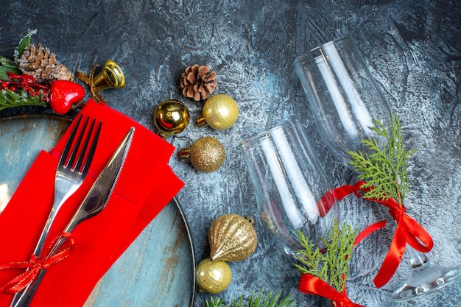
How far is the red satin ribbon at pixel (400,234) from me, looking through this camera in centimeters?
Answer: 56.8 cm
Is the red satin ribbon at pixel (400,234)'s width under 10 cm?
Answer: Yes
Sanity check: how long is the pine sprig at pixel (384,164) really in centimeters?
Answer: 7.5 cm
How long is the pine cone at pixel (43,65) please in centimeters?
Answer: 5.0 cm
